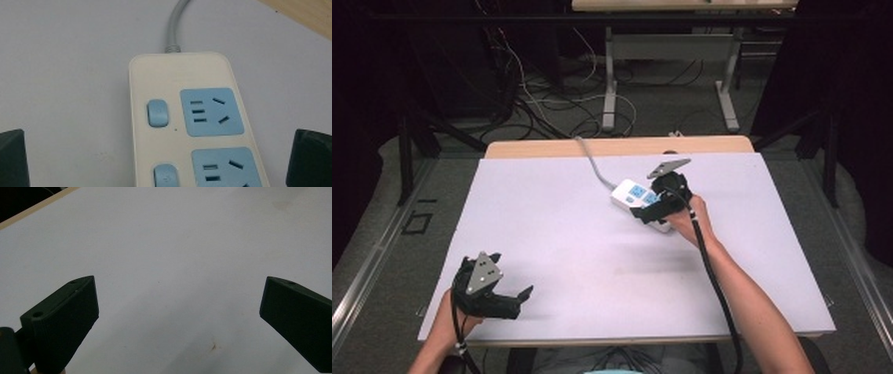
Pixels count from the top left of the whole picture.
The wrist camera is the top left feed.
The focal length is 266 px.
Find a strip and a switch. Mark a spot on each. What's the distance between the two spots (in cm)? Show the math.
Strip: pixel (200, 159), depth ≈ 14.4 cm
Switch: pixel (165, 180), depth ≈ 13.8 cm
Gap in the image plane ≈ 2.2 cm
Depth gap = 14.4 − 13.8 = 0.6 cm
Total distance = √(gap in the image plane² + depth gap²) = √(2.2² + 0.6²) = 2.3 cm
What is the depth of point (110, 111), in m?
0.195
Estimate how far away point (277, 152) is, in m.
0.179
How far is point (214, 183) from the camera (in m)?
0.137
